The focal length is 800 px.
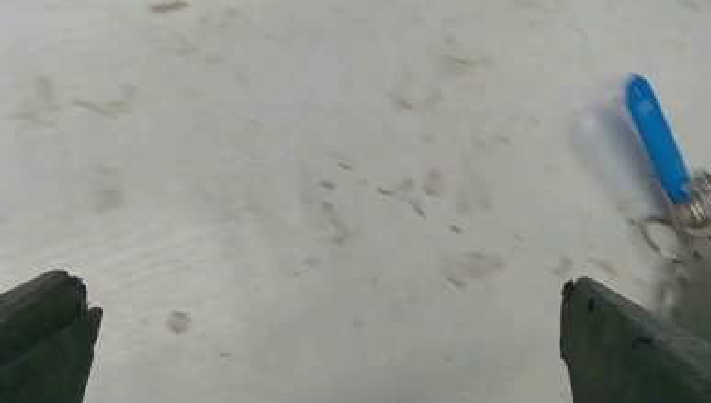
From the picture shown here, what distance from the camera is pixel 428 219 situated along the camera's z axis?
282mm

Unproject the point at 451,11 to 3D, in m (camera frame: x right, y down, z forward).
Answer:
(0.036, -0.072, 0.302)

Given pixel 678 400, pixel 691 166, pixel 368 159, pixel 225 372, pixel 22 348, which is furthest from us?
pixel 691 166

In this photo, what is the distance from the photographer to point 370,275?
27.4 centimetres

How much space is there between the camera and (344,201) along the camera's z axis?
27.8cm

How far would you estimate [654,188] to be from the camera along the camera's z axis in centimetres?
30.1

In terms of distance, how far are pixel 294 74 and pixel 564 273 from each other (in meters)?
0.12

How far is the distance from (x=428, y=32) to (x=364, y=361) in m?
0.12

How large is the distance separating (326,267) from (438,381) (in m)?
0.05

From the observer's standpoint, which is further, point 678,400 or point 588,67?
point 588,67

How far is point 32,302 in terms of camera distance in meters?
0.12

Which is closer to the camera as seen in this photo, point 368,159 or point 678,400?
point 678,400

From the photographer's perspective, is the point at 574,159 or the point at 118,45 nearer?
the point at 118,45

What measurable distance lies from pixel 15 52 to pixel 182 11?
0.06 meters

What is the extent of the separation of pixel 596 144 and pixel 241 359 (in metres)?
0.15

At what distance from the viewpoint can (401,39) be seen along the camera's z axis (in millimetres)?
295

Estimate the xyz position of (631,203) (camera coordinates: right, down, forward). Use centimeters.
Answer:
(10.3, 0.1, 29.8)

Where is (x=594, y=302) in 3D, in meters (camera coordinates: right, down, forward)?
(0.039, 0.016, 0.128)

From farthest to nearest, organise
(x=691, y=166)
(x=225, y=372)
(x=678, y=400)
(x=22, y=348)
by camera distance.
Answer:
(x=691, y=166), (x=225, y=372), (x=22, y=348), (x=678, y=400)

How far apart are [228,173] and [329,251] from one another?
0.04 meters

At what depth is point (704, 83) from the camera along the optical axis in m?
0.32

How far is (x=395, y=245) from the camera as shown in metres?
0.28

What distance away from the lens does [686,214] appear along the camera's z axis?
11.73 inches
